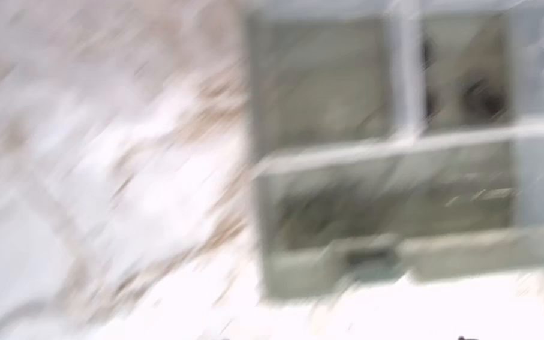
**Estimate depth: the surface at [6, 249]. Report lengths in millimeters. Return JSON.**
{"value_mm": 255}

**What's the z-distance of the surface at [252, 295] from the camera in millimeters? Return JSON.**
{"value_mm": 245}

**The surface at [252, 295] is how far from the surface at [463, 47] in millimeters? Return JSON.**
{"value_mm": 181}

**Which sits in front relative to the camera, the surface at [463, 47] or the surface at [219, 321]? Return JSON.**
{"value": "surface at [463, 47]"}

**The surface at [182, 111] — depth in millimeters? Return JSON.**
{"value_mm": 238}

